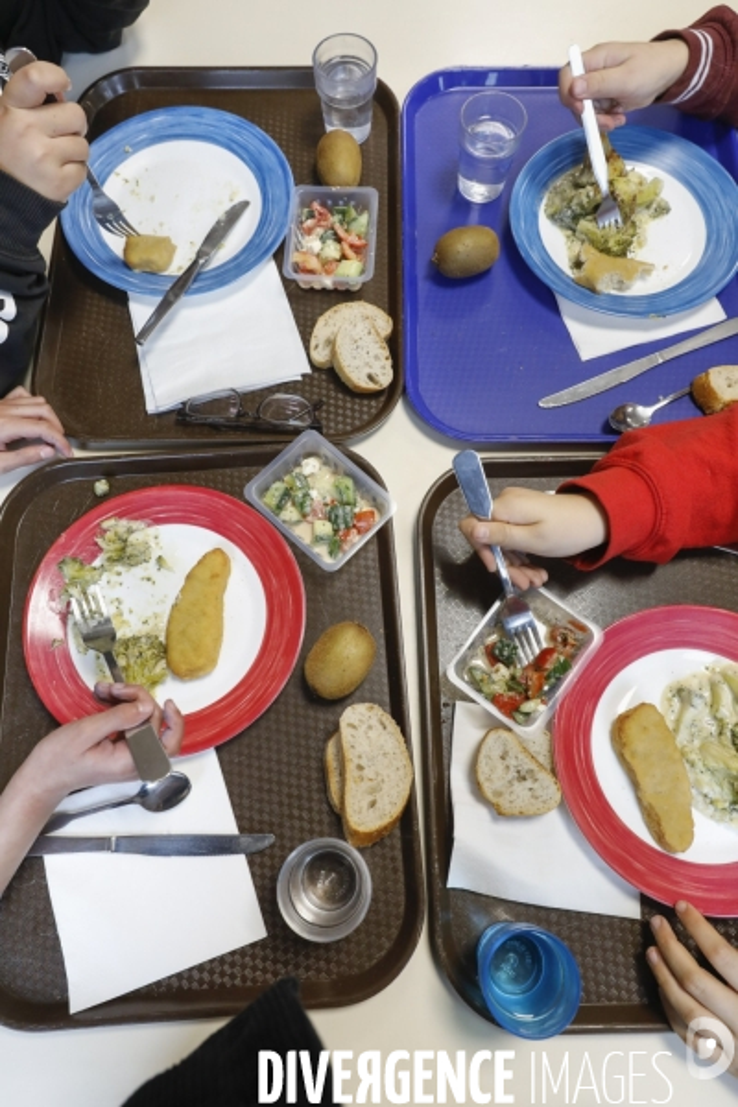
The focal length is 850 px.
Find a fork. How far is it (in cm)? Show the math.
Pixel: (511, 600)
Endpoints: (462, 451), (532, 659)
Size in the image = sqrt((532 - 462)**2 + (659 - 451)**2) = 219 px
True size ~ 18.8 cm
Depth = focal length * true size / size in the image = 850 * 18.8 / 219 = 73.0 cm
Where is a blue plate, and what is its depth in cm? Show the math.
Pixel: (174, 131)
Endpoints: (63, 229), (286, 161)
Size in the image = sqrt((286 - 63)**2 + (229 - 161)**2) = 233 px
True size ~ 24.6 cm
Depth = focal length * true size / size in the image = 850 * 24.6 / 233 = 89.7 cm
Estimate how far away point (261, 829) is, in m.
0.69
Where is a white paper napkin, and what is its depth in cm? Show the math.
Pixel: (150, 893)
Endpoints: (69, 995), (229, 799)
Size in the image = sqrt((229 - 69)**2 + (995 - 799)**2) = 253 px
True size ~ 19.6 cm
Depth = focal length * true size / size in the image = 850 * 19.6 / 253 = 65.8 cm
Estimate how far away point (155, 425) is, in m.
0.82
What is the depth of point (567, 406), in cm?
82.7
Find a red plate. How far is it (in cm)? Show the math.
Pixel: (172, 511)
Endpoints: (24, 622), (301, 596)
Size in the image = sqrt((301 - 24)**2 + (622 - 596)**2) = 278 px
True size ~ 23.8 cm
Depth = focal length * true size / size in the image = 850 * 23.8 / 278 = 72.8 cm
